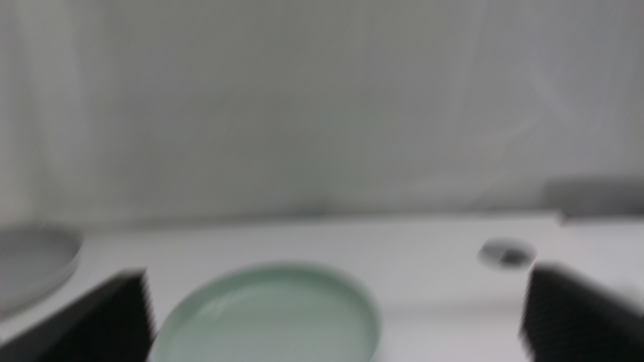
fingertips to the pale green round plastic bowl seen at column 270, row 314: Left: 6 cm, then down: 19 cm, then forward: 26 cm.
